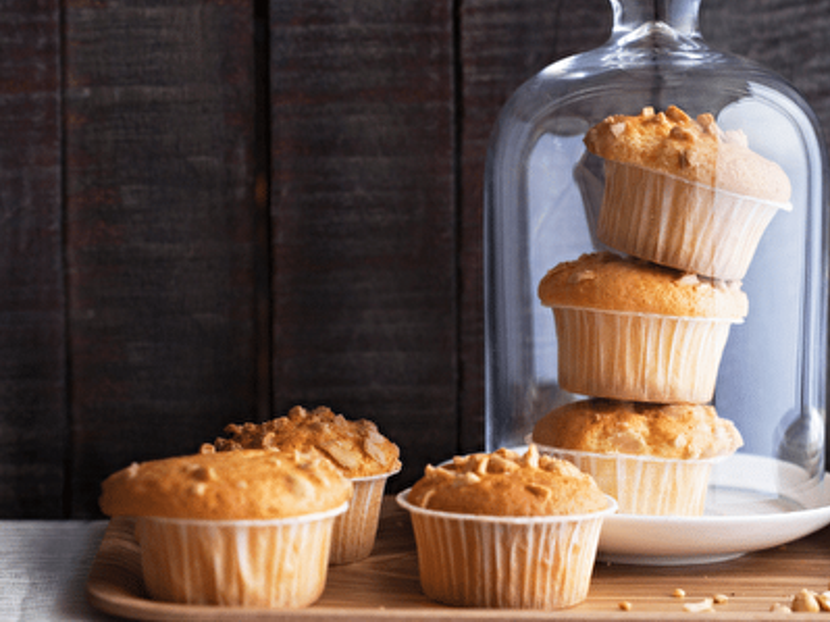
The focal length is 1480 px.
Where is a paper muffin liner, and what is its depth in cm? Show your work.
Location: (506, 558)
Opposite edges: (419, 554), (593, 562)
Size in pixels = sqrt((593 - 419)**2 + (562 - 554)**2) = 174 px
Real size ~ 5.9 cm
Depth = focal length * real size / size in pixels = 1480 * 5.9 / 174 = 50.2 cm
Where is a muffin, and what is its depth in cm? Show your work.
Location: (231, 525)
Opposite edges: (102, 510), (331, 531)
Size in pixels = sqrt((331 - 102)**2 + (531 - 510)**2) = 230 px
Real size ~ 7.6 cm
Depth = focal length * real size / size in pixels = 1480 * 7.6 / 230 = 48.9 cm
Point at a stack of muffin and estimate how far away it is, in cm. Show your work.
Location: (658, 306)
Opposite edges: (620, 510), (687, 115)
Size in pixels = sqrt((687 - 620)**2 + (510 - 115)**2) = 401 px
Real size ~ 15.1 cm
Depth = focal length * real size / size in pixels = 1480 * 15.1 / 401 = 55.7 cm
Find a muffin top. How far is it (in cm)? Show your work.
Location: (227, 487)
Opposite edges: (102, 491), (350, 483)
Size in pixels = sqrt((350 - 102)**2 + (491 - 483)**2) = 248 px
Real size ~ 8.2 cm
Depth = focal length * real size / size in pixels = 1480 * 8.2 / 248 = 48.9 cm
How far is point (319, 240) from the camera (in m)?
0.657
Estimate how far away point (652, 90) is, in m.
0.587
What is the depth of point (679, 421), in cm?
55.2
